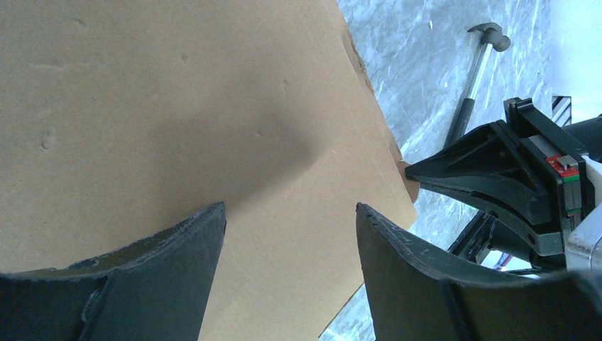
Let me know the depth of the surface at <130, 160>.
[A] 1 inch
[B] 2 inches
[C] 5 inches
C
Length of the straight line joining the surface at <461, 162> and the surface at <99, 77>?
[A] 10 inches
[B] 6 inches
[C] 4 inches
A
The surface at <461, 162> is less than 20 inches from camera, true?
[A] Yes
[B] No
A
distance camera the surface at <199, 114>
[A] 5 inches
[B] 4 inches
A
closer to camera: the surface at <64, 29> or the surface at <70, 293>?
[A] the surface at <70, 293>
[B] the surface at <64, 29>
A
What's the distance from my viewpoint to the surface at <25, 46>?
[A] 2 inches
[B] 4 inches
B
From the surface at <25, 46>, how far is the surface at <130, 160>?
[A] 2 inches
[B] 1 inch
A
